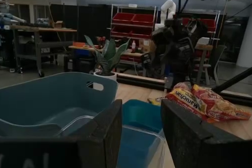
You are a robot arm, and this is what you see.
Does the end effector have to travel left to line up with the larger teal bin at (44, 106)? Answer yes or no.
Yes

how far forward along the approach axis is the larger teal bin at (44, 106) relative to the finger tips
Approx. 27.7 cm

